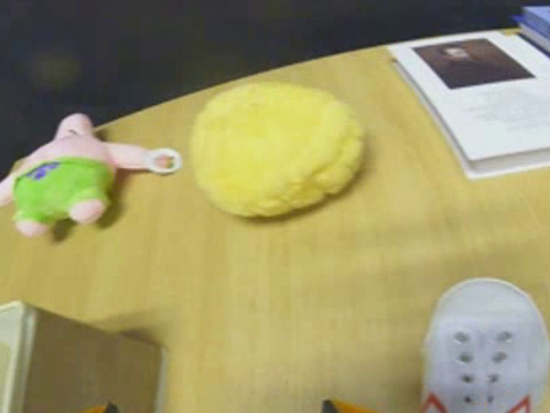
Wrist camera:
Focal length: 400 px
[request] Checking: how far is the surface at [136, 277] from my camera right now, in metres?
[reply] Around 0.424 m.
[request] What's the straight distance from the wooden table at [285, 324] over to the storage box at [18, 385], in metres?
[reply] I'd say 0.226 m.
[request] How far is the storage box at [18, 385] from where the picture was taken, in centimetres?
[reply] The camera is 18.7 cm from the storage box at [18, 385].
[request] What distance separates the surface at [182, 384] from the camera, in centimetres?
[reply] Around 33.4 cm.
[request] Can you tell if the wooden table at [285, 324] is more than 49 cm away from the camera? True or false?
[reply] false
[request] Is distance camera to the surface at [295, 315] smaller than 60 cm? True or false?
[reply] true
